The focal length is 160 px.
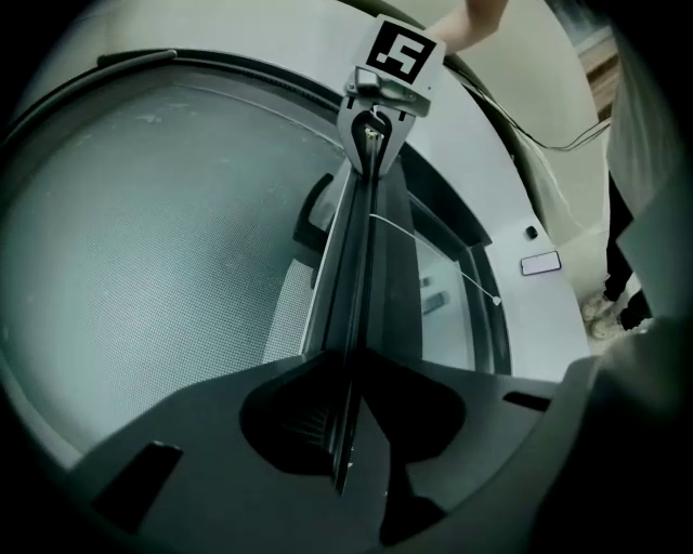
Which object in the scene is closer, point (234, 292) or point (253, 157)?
point (234, 292)

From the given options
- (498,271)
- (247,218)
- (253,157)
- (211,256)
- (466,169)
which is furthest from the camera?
(498,271)

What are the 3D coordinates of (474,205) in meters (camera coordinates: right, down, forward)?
(0.525, -0.287, 0.550)

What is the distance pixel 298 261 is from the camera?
0.632 feet

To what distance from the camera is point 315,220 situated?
0.227 meters

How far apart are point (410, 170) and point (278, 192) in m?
0.452

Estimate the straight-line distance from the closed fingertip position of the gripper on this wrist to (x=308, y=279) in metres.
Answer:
0.107

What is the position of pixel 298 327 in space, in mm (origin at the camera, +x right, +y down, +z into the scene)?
(-53, 57, 164)

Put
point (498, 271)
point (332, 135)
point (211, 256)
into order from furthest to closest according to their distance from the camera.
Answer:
point (498, 271) > point (332, 135) > point (211, 256)

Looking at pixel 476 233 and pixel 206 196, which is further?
pixel 476 233

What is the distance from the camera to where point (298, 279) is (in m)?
0.185

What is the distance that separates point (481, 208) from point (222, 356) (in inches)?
34.69

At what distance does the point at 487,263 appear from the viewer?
625 mm

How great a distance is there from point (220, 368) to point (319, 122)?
1.764 feet

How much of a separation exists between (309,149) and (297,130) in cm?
9.1

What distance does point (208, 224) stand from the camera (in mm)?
151

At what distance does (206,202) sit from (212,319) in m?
0.143

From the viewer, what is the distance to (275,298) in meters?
0.166

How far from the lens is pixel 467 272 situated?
0.682 metres

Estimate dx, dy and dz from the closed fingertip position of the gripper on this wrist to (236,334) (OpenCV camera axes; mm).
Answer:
(-115, 5, 24)

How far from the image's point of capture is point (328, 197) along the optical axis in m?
0.268

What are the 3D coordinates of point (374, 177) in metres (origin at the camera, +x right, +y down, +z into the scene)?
(0.035, -0.129, 0.199)

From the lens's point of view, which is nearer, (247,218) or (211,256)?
(211,256)

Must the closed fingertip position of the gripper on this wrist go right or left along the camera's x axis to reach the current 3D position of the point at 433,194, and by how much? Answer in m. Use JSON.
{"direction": "right", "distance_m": 0.309}

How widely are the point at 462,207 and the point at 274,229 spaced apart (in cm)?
69.8

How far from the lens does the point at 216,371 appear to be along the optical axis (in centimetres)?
11.1
